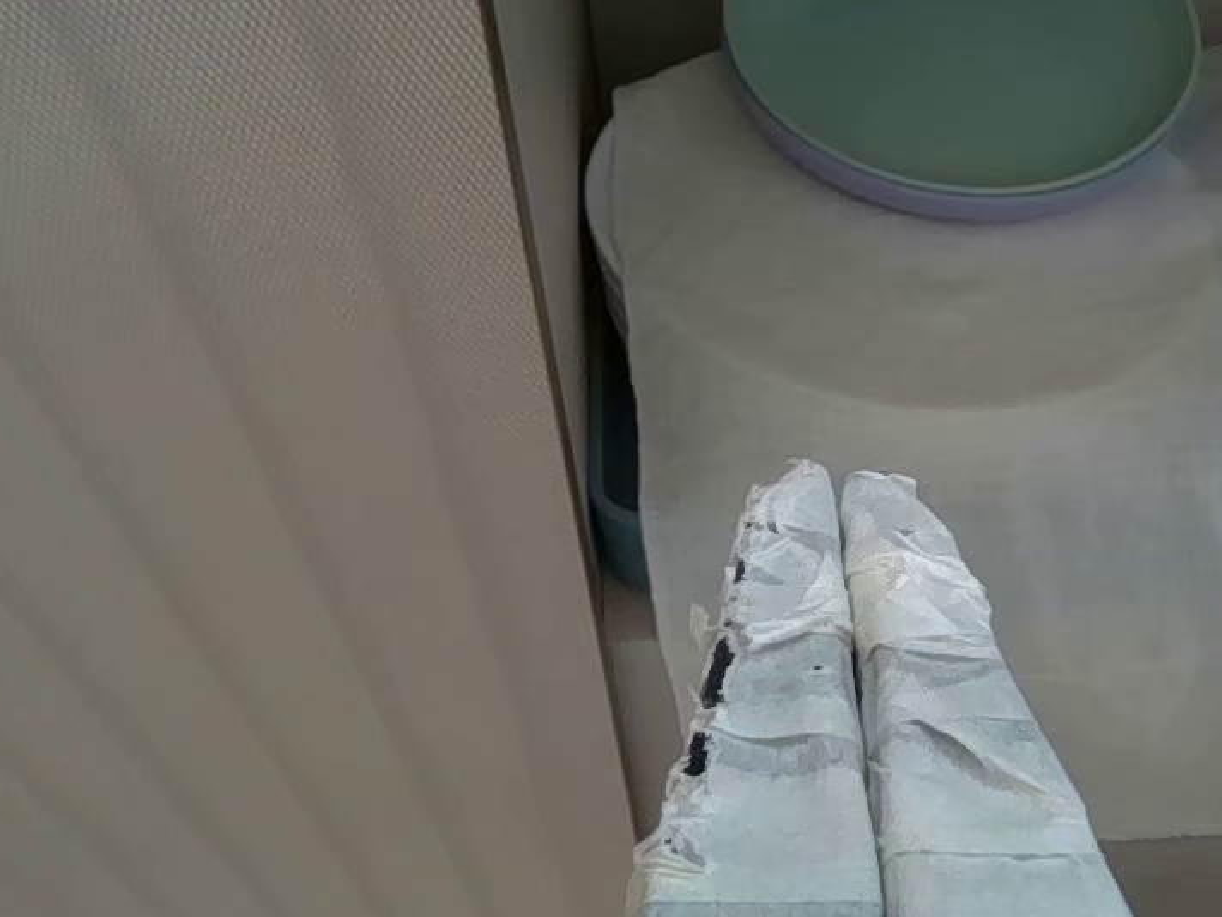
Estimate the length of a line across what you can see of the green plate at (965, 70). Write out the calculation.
Physical span ≈ 18.9 cm
Edges: (737, 70), (1195, 70)
Span in pixels = 1195 − 737 = 458 px
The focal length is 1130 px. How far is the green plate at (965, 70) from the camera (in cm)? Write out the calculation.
Depth = focal length × physical span / span in pixels = 1130 × 18.9 / 458 = 46.6 cm
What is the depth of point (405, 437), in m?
0.28
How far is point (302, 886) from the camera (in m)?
0.49
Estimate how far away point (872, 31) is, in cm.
49.6
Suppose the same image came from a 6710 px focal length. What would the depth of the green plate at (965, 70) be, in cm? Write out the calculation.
Depth = focal length × physical span / span in pixels = 6710 × 18.9 / 458 = 276.9 cm
